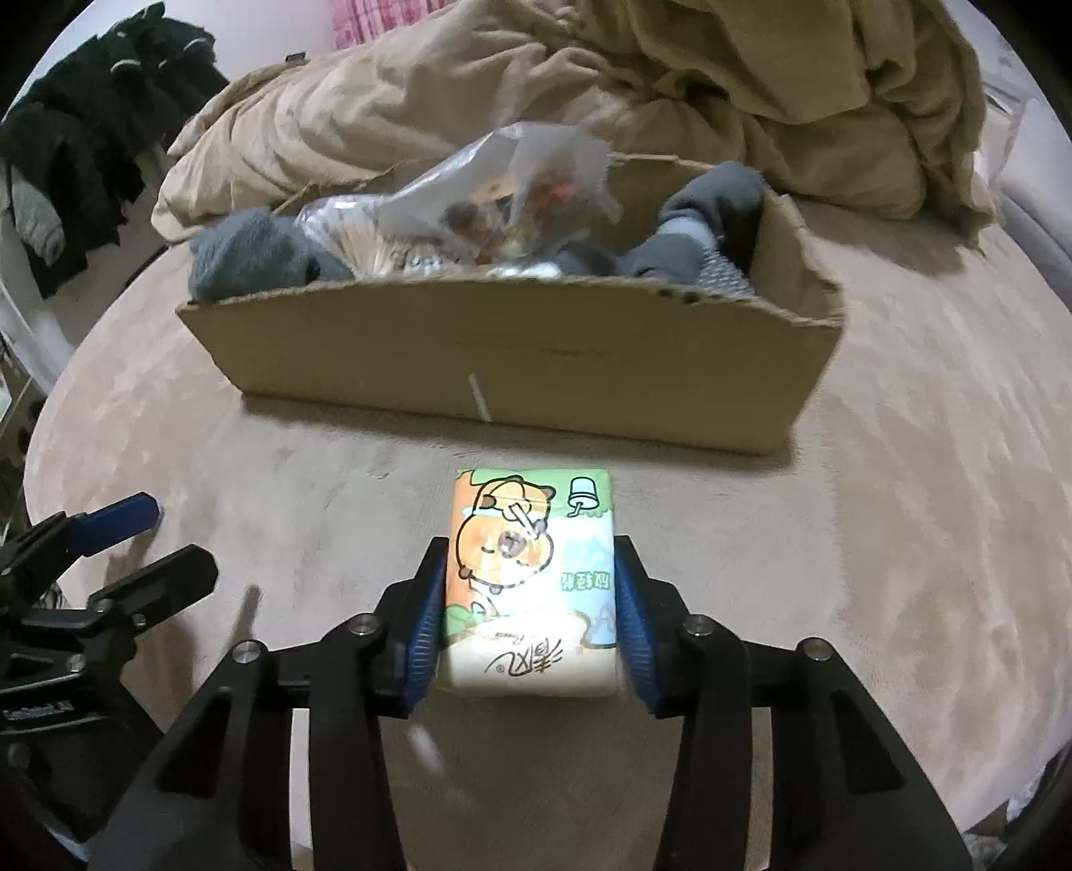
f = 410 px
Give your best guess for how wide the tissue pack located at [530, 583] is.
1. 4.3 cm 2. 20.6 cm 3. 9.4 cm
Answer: 1. 4.3 cm
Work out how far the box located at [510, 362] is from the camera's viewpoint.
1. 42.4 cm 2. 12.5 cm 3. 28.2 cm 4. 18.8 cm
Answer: 2. 12.5 cm
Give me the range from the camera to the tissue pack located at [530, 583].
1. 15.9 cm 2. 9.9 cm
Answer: 2. 9.9 cm
